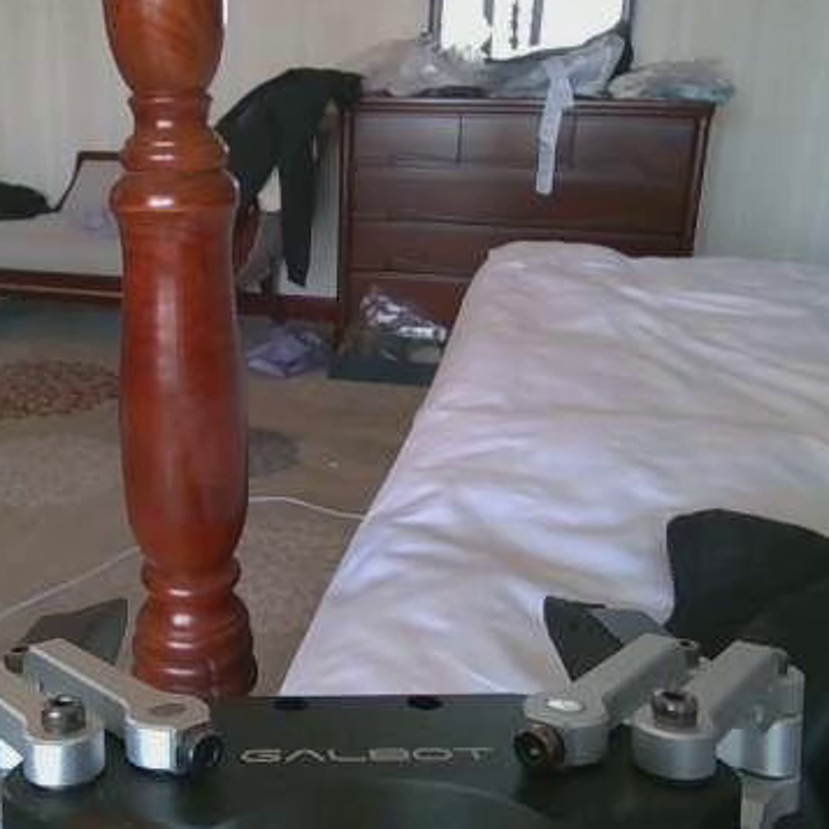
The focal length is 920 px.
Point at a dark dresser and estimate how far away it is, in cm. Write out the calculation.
Position in the image: (437, 172)
Opposite edges: (342, 212), (697, 212)
Span in the image = 697 − 342 = 355 px
True span ≈ 114.6 cm
Distance = focal length × true span / span in the image = 920 × 114.6 / 355 = 297.0 cm
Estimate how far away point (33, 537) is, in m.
1.93
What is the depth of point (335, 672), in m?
0.46
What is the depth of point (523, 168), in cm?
296.2
